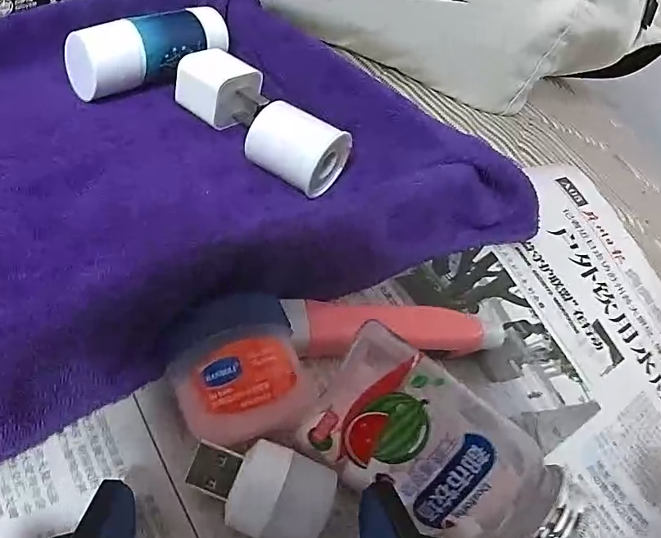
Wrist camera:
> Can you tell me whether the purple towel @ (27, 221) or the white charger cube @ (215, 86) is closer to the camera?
The purple towel.
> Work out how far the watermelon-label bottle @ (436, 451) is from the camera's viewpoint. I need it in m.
0.11 m.
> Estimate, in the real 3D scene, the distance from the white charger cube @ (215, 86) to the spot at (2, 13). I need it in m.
0.20 m.
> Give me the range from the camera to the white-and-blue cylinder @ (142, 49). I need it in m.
0.20 m.
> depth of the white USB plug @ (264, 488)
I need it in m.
0.10 m.
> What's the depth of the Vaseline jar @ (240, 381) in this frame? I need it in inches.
5 in.
